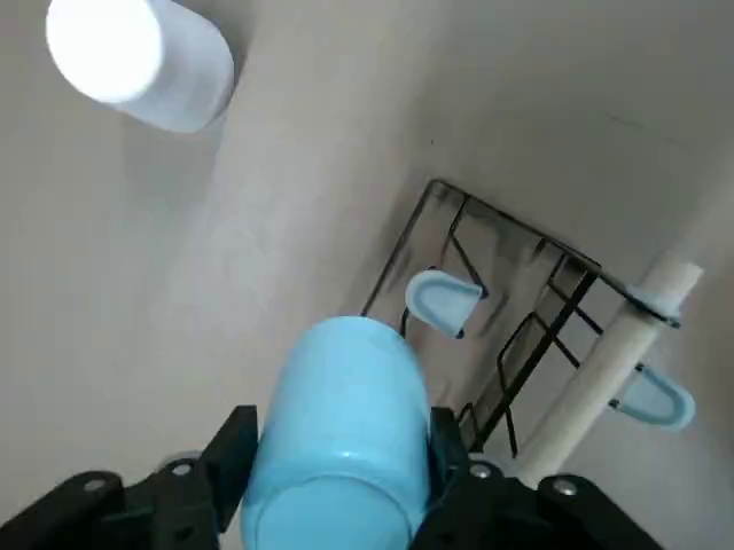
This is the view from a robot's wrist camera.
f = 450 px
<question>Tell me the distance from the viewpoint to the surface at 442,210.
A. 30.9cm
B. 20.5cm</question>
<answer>A.</answer>
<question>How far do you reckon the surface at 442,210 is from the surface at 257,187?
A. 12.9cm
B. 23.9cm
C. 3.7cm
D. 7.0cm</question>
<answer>A.</answer>
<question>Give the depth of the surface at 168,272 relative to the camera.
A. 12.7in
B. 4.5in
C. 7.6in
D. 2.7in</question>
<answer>A.</answer>
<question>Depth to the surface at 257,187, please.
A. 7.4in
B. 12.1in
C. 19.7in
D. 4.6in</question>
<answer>B.</answer>
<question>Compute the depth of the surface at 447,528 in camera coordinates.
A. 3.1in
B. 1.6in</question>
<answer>A.</answer>
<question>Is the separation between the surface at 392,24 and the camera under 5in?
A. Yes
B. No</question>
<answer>B.</answer>
